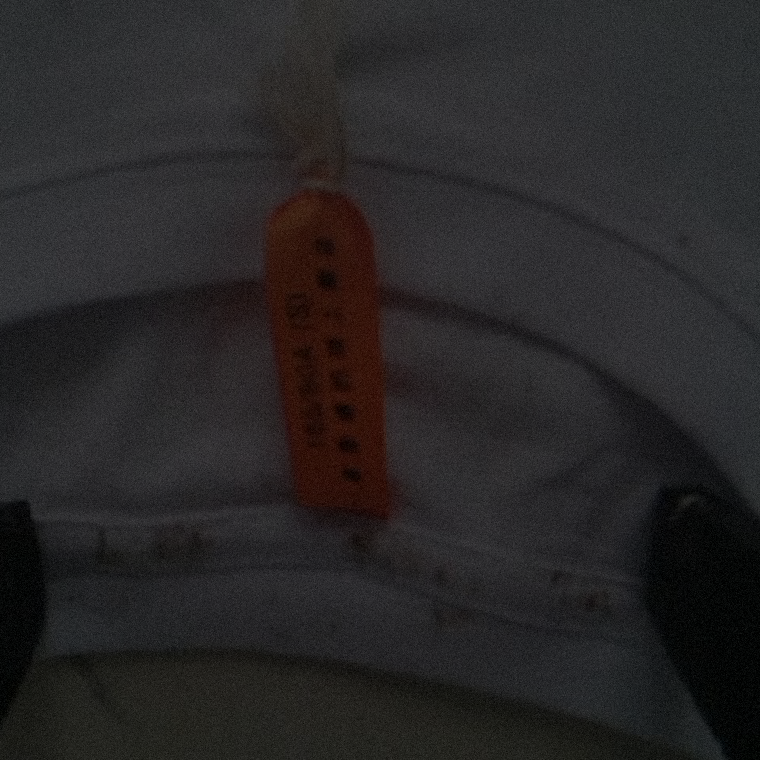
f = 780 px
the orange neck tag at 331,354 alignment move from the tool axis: Left by 0.2 cm, then up by 3.2 cm.
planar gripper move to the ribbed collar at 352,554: Right by 0.1 cm, then down by 0.2 cm.
